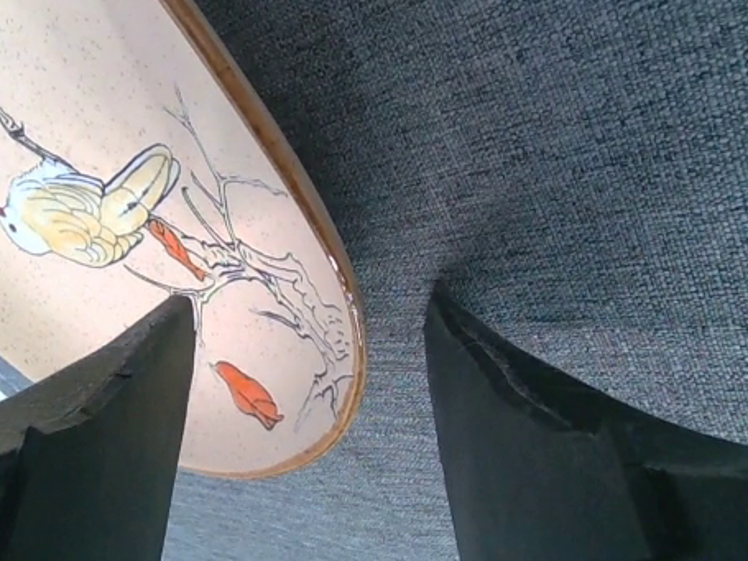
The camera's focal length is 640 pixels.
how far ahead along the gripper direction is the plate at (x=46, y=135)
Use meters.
0.048

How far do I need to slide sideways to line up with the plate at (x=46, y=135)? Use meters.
left by 0.071

